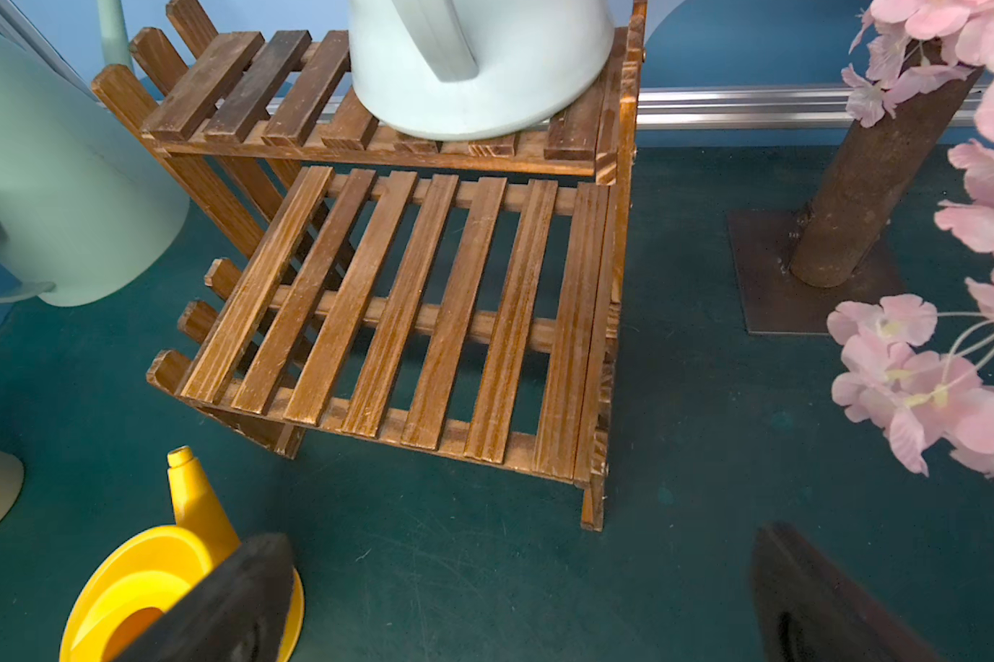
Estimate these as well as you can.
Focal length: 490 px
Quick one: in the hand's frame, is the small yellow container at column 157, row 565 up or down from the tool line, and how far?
In gripper coordinates, the vertical correction needed to align with the small yellow container at column 157, row 565 is 7.8 inches down.
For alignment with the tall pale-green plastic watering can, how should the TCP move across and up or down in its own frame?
The offset is 13.2 inches to the left and 0.9 inches up.
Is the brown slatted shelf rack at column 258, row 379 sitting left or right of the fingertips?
It's left for the brown slatted shelf rack.
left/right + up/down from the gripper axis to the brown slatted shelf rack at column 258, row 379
In the gripper's frame, pointing the fingers straight at the brown slatted shelf rack at column 258, row 379 calls for a shift of 6.8 inches to the left and 4.4 inches down.
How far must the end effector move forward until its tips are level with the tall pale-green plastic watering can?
About 10.7 inches, forward only.
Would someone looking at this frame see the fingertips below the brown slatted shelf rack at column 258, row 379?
Yes.
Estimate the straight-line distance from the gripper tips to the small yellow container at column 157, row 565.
I estimate 13.1 inches.
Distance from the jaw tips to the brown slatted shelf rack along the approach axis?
About 8.4 inches, forward only.
